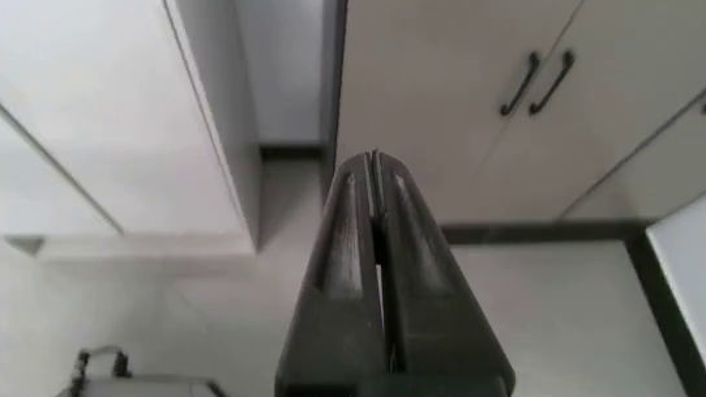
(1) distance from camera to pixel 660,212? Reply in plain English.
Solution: Depth: 127.1 cm.
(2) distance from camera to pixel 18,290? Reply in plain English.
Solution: Depth: 100.0 cm.
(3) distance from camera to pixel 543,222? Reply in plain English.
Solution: Depth: 129.1 cm.
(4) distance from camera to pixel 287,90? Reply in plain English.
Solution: Depth: 112.6 cm.
